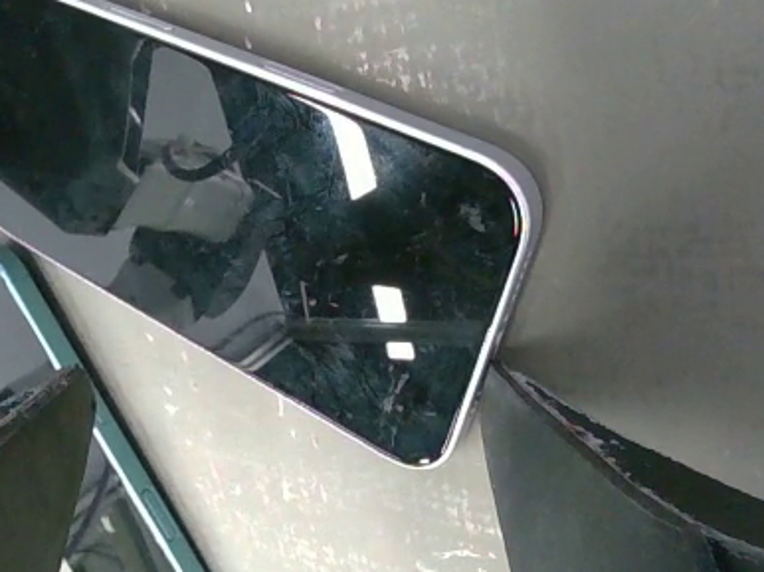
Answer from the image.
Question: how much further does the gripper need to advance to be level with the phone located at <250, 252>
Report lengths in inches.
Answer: About 1.2 in

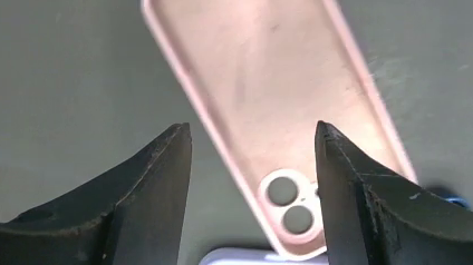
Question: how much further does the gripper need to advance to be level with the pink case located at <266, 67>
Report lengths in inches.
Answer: About 2.0 in

